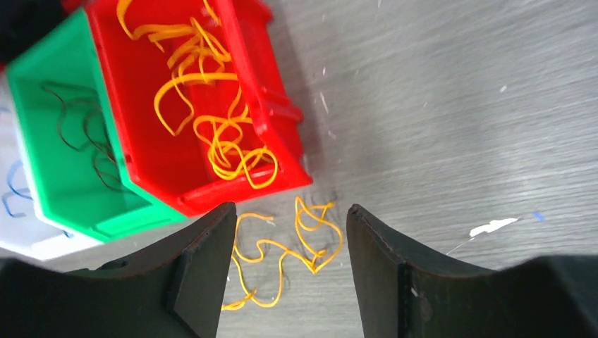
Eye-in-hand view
Q1. Does the red bin at 171,170 appear on the left or right relative to the tool tip?
A1. Left

Q2. how far forward along the approach axis is the red bin at 171,170 relative to the finger tips
A2. 82 mm

